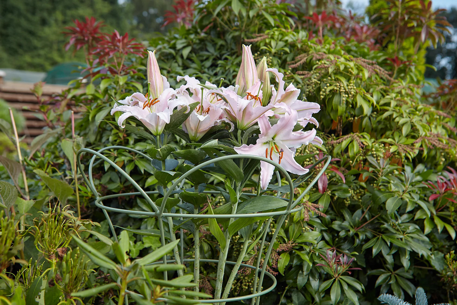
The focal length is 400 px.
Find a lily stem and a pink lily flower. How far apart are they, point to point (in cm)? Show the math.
Lily stem: at (196, 256), depth: about 87.0 cm
Pink lily flower: at (278, 146), depth: about 77.5 cm
Offset in the image plane: about 29.2 cm
Depth offset = 87.0 - 77.5 = 9.5 cm
Distance = sqrt(offset in the image plane^2 + depth offset^2) = sqrt(29.2^2 + 9.5^2) = 30.7 cm
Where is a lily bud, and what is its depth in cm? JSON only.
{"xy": [247, 71], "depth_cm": 81.1}
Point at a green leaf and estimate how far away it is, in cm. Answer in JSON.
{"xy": [147, 232], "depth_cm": 82.4}
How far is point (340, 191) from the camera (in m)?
1.250
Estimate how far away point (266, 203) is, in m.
0.785
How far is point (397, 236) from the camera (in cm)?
116.4
